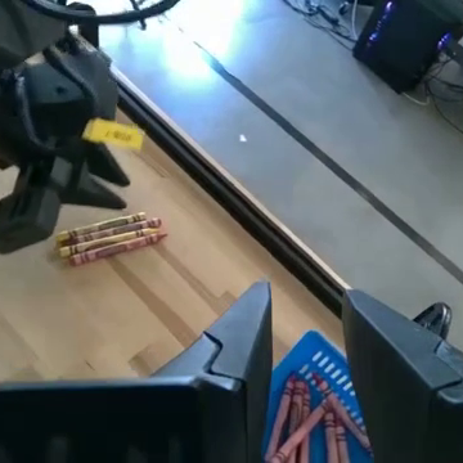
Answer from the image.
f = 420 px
For a vector drawn from the pink-red crayon seen at (112, 250) to the thin red paper-wrapped crayon seen at (295, 439) in image coordinates, does its horizontal component point right or left? Answer: Right
Which sits closer to the frame's right border: the thin red paper-wrapped crayon seen at (295, 439) or the yellow crayon seen at (84, 246)? Answer: The thin red paper-wrapped crayon
If this photo were cropped to just its left half, would most of the blue basket seen at (313, 358) survive the crop? Answer: No
From the camera's view, which way would the pink-red crayon seen at (112, 250) have to be slid to move it away from the gripper, left or right? Answer: Left
If rows were numbered upward starting from the bottom edge, which of the thin red paper-wrapped crayon seen at (295, 439) or the yellow crayon seen at (84, 246) would be in a higher-numbered row? Answer: The yellow crayon
